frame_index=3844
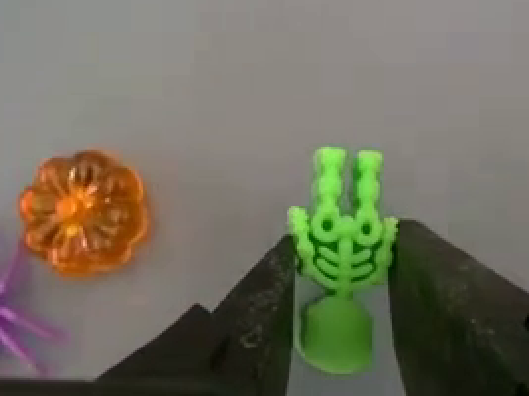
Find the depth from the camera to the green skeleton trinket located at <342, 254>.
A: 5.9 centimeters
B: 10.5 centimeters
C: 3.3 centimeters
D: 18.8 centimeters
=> B: 10.5 centimeters
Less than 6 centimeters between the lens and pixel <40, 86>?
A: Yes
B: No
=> B: No
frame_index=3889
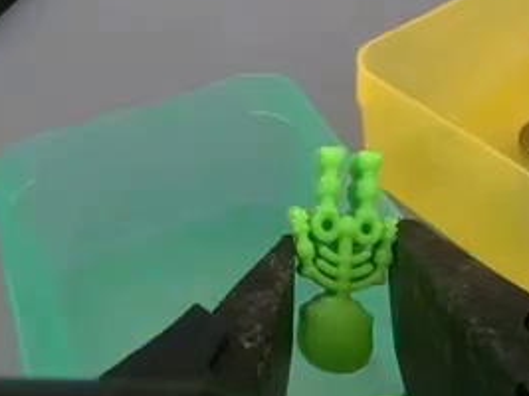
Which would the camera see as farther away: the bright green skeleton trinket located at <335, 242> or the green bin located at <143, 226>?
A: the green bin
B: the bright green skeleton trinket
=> A: the green bin
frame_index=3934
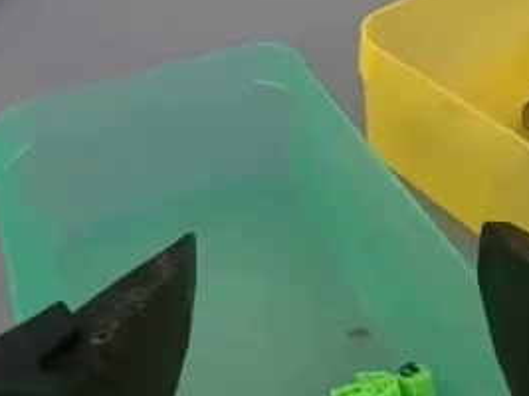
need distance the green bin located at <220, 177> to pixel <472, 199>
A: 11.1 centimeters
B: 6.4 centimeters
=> A: 11.1 centimeters
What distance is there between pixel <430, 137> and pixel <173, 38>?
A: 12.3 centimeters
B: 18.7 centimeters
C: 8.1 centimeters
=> B: 18.7 centimeters
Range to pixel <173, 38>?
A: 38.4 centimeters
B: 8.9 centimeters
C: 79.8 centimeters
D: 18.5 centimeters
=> A: 38.4 centimeters
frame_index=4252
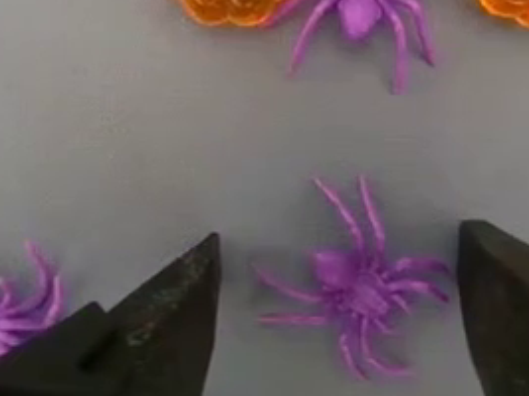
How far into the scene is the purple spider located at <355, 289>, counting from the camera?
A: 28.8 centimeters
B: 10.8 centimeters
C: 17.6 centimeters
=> B: 10.8 centimeters
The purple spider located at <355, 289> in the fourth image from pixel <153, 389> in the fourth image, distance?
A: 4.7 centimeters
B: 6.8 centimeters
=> A: 4.7 centimeters
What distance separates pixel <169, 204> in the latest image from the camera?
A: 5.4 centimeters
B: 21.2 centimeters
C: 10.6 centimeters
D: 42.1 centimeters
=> C: 10.6 centimeters
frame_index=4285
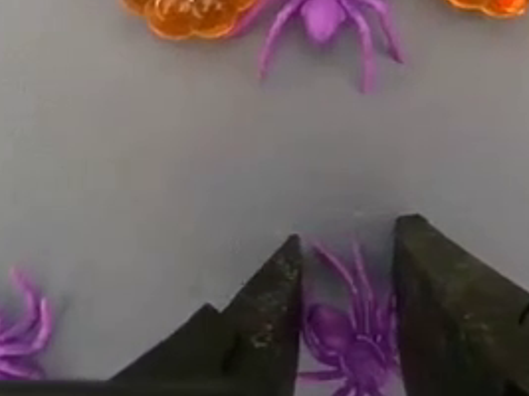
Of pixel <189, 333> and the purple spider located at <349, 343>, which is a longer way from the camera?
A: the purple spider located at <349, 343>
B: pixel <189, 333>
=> A: the purple spider located at <349, 343>
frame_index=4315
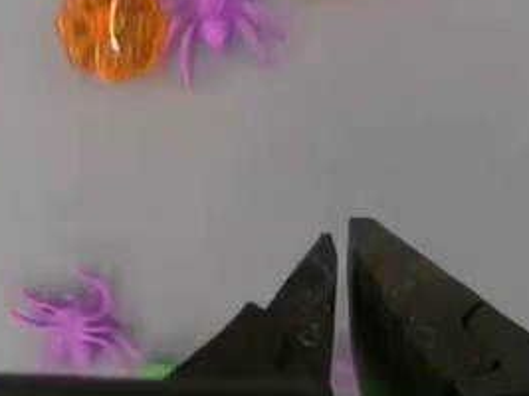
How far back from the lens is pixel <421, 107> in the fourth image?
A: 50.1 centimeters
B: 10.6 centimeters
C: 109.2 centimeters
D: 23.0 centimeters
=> B: 10.6 centimeters
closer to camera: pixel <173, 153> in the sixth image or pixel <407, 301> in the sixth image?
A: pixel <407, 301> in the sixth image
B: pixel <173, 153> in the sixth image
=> A: pixel <407, 301> in the sixth image
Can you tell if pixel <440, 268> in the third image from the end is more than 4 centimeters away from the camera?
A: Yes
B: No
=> A: Yes
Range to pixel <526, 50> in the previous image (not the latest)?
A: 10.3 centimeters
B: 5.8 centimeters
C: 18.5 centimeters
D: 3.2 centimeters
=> A: 10.3 centimeters
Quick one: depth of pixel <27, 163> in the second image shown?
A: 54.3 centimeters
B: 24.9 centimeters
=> B: 24.9 centimeters
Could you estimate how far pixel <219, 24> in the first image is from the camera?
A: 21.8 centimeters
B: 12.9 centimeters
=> B: 12.9 centimeters
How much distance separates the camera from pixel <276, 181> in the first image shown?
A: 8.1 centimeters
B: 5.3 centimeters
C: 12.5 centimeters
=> C: 12.5 centimeters
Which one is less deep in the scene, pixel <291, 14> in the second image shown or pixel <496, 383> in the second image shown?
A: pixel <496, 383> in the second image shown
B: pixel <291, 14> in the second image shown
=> A: pixel <496, 383> in the second image shown
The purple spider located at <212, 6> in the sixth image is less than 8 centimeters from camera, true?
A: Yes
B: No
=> B: No
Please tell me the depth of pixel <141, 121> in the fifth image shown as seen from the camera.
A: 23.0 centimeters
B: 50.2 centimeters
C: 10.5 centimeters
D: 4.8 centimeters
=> C: 10.5 centimeters
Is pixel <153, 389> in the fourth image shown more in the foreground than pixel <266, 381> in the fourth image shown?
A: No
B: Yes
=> B: Yes
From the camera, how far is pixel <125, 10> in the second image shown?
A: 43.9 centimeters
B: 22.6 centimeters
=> A: 43.9 centimeters
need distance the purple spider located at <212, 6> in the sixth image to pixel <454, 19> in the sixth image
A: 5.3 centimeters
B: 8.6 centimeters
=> A: 5.3 centimeters
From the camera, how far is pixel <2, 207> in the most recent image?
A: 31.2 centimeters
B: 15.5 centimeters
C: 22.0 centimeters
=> B: 15.5 centimeters
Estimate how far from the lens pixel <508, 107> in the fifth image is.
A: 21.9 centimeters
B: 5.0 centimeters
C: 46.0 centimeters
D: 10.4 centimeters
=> D: 10.4 centimeters
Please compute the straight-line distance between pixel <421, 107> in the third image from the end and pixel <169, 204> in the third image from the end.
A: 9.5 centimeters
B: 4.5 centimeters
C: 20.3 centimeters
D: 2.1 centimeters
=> B: 4.5 centimeters
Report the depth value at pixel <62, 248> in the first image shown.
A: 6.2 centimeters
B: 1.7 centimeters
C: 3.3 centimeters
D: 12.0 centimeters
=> D: 12.0 centimeters
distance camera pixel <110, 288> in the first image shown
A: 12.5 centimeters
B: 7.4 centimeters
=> A: 12.5 centimeters
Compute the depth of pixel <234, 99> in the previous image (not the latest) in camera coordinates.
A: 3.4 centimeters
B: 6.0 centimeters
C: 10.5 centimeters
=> C: 10.5 centimeters
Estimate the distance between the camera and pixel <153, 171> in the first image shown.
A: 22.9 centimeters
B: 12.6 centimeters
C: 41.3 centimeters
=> B: 12.6 centimeters
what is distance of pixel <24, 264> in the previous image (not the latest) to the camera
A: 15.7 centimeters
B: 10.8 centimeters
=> B: 10.8 centimeters
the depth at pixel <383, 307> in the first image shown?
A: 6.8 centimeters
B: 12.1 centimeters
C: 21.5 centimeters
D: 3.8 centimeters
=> B: 12.1 centimeters
